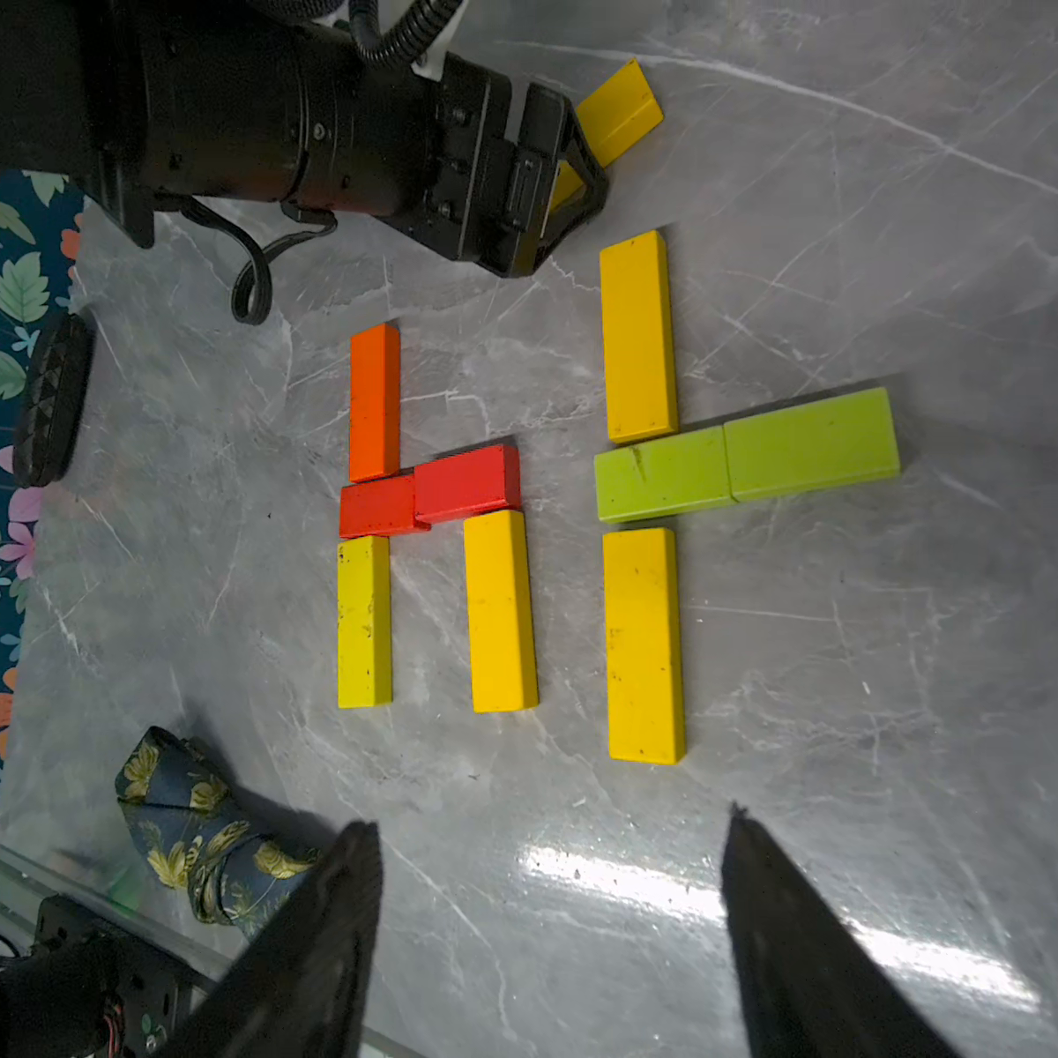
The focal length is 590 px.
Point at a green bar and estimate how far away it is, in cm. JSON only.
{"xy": [668, 475], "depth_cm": 25.5}
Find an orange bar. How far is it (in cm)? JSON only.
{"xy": [375, 350], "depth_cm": 36.1}
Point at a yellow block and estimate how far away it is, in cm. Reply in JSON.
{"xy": [498, 567], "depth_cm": 29.3}
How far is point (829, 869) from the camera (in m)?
0.219
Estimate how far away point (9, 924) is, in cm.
52.7
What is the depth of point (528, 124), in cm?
23.0
